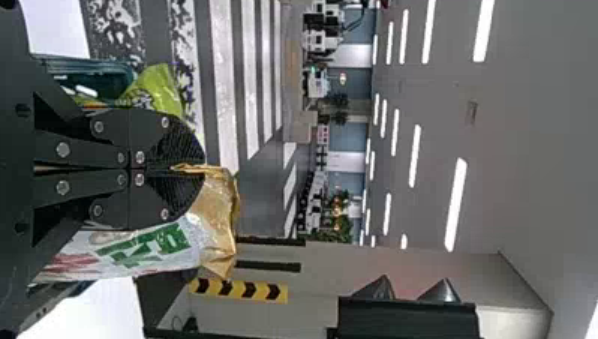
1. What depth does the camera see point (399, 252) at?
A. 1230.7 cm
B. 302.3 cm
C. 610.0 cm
B. 302.3 cm
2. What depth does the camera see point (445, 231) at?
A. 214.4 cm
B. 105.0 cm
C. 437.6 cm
C. 437.6 cm
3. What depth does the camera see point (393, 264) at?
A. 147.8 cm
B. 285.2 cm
B. 285.2 cm
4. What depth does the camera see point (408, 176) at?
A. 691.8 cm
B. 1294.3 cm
A. 691.8 cm
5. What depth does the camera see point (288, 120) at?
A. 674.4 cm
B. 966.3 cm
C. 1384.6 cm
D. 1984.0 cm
A. 674.4 cm
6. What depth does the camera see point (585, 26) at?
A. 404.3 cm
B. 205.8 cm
B. 205.8 cm
